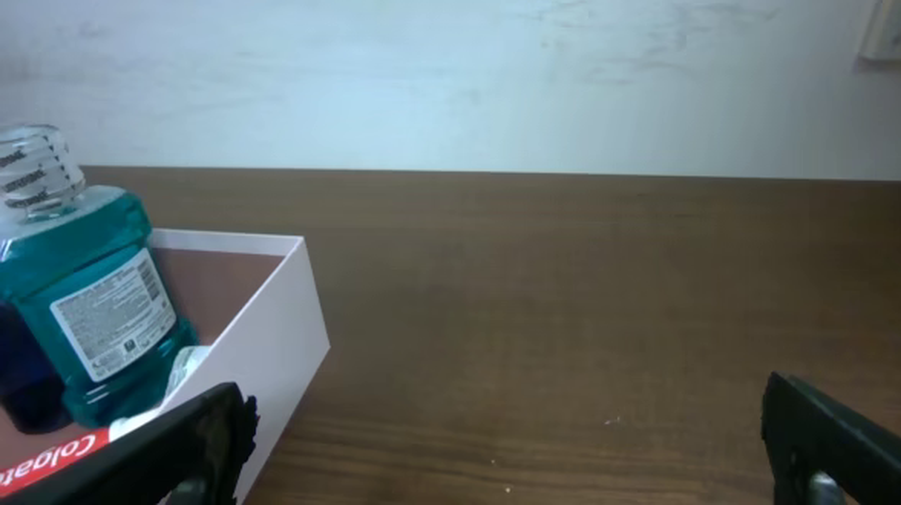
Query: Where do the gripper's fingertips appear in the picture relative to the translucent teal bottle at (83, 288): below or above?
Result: In the picture, the gripper's fingertips are below the translucent teal bottle at (83, 288).
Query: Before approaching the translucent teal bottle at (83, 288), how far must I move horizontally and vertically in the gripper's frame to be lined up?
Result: Shift 0.214 m left and 0.066 m down.
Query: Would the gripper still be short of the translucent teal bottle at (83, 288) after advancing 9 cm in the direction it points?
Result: yes
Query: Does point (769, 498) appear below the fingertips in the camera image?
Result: Yes.
